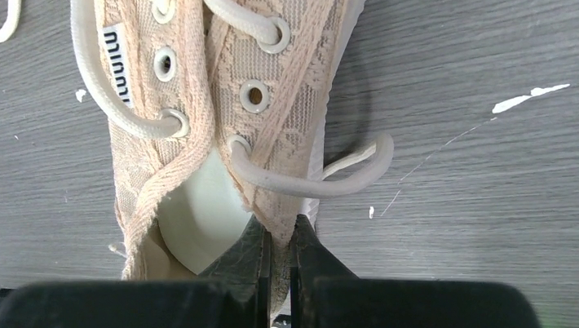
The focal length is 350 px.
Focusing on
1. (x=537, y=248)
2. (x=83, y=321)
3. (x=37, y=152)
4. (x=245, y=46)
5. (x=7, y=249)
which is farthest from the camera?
(x=7, y=249)

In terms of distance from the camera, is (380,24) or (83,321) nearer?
(83,321)

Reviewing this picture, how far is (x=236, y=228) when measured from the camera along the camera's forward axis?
13.2 centimetres

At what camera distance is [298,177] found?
0.352 ft

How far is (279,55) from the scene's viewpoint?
0.10 meters

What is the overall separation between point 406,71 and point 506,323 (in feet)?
0.44

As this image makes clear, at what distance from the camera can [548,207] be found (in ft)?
0.54

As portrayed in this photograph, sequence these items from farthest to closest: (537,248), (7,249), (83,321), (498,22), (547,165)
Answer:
(7,249) → (537,248) → (547,165) → (498,22) → (83,321)

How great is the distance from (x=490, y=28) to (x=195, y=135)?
116mm

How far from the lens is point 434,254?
0.20 metres

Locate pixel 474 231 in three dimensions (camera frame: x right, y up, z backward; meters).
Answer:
(0.096, -0.035, -0.181)

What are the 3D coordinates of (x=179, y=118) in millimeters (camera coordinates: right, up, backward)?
(-33, 13, -105)

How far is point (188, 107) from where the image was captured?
0.10 m

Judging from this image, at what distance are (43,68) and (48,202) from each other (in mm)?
125

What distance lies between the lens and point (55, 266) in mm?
338

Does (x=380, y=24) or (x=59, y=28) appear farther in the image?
(x=59, y=28)

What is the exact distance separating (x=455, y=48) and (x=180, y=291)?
14.5cm

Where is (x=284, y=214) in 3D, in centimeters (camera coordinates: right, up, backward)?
(-0.2, -1.5, -10.8)

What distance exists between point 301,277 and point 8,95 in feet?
0.83

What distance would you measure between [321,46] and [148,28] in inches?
2.01

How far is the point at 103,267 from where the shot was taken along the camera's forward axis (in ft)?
1.02

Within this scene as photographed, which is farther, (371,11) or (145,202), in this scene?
(371,11)

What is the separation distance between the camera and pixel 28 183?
27.8cm
